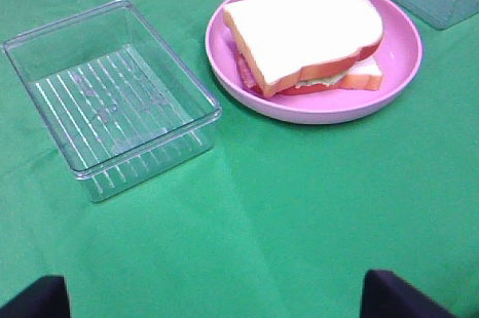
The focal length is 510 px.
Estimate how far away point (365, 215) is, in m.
0.413
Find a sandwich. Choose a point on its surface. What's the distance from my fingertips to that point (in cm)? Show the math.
Where the fingertips would meet: pixel (212, 308), depth ≈ 12.1 cm
Sandwich: pixel (304, 39), depth ≈ 47.4 cm
Ahead = object depth − fingertip depth = 47.4 − 12.1 = 35.3 cm
Right of the fingertips ≈ 8.5 cm
Down from the fingertips ≈ -15.9 cm
Distance = √(ahead² + right² + down²) = √(35.3² + 8.5² + (-15.9)²) = 39.6 cm
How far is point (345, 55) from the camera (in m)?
0.458
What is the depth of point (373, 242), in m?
0.398
